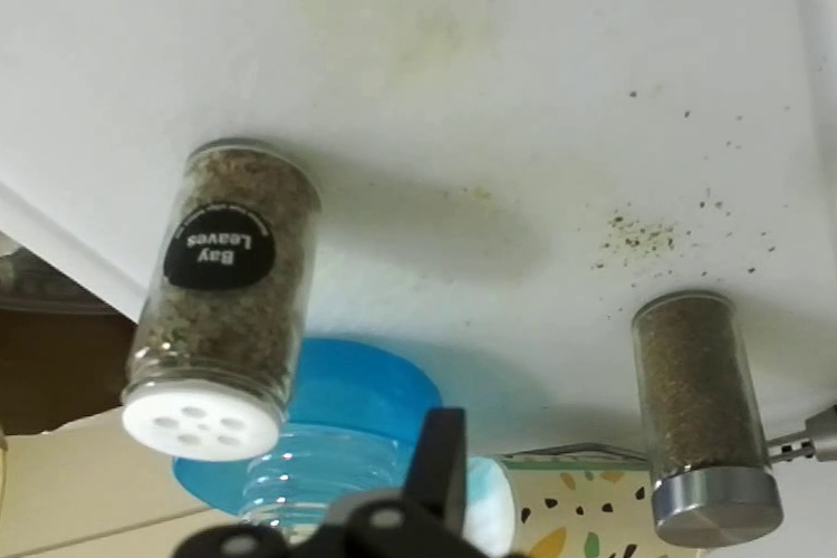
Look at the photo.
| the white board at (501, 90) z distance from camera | 23.5 cm |
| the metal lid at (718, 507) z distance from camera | 27.4 cm |
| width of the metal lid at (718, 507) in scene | 4.3 cm |
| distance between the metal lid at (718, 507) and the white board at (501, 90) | 15.1 cm |
